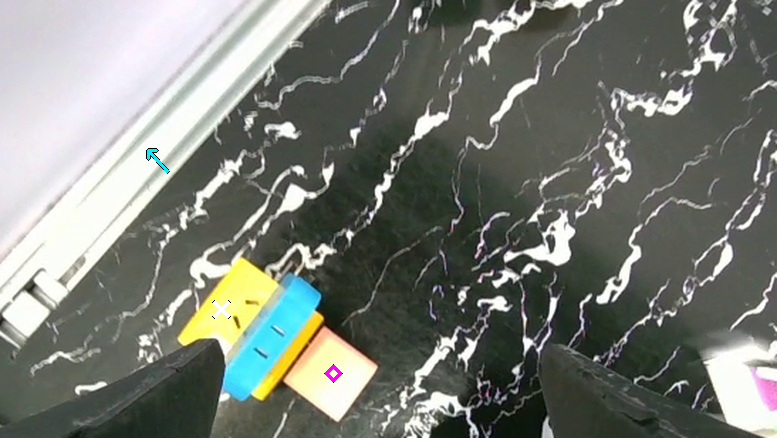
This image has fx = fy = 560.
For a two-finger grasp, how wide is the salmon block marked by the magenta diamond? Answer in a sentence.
To fit around the salmon block marked by the magenta diamond, the fingers should spread 4.2 cm.
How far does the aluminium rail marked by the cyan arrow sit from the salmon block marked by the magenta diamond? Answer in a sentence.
Measured point to point, the salmon block marked by the magenta diamond and the aluminium rail marked by the cyan arrow are 19.8 cm apart.
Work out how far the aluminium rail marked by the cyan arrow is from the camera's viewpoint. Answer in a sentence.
The z-distance from the camera to the aluminium rail marked by the cyan arrow is 37.3 cm.
